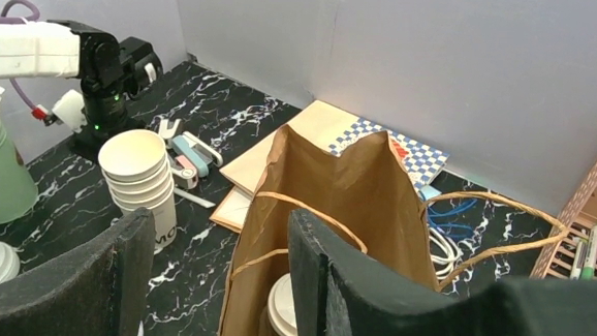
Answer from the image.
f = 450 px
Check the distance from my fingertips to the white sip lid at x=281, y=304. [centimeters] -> 35.1 centimeters
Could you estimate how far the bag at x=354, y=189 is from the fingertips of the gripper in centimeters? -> 28.9 centimeters
